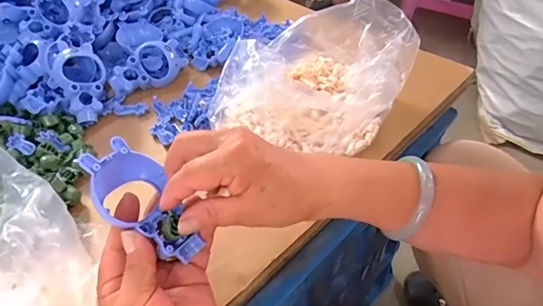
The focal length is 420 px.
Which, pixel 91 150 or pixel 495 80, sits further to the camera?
pixel 495 80

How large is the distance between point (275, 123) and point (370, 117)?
105mm

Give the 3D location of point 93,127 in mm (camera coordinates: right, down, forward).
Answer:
(-215, -31, 511)

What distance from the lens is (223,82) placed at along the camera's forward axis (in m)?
0.49

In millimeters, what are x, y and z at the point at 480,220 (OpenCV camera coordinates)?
(160, 52, 323)

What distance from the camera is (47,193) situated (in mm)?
318

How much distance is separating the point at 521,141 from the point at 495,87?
0.14 m

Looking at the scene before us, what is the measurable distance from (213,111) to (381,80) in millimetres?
190

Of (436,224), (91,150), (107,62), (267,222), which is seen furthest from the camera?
(107,62)

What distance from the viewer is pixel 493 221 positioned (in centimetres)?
32.4

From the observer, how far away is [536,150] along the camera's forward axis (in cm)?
100.1

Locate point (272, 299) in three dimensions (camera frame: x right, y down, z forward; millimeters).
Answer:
(1, 132, 382)

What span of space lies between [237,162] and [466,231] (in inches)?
7.46

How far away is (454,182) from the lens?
336 mm

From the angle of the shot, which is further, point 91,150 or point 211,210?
point 91,150

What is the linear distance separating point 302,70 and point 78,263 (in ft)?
1.14

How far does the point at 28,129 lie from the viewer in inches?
19.06

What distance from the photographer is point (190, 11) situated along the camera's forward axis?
624 mm

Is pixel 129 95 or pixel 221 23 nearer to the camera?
pixel 129 95

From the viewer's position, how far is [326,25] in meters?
0.51

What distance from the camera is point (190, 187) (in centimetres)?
28.8

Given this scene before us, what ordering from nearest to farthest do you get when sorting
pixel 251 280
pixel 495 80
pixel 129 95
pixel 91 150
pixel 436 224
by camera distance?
pixel 436 224 < pixel 251 280 < pixel 91 150 < pixel 129 95 < pixel 495 80

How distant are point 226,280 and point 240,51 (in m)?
0.26
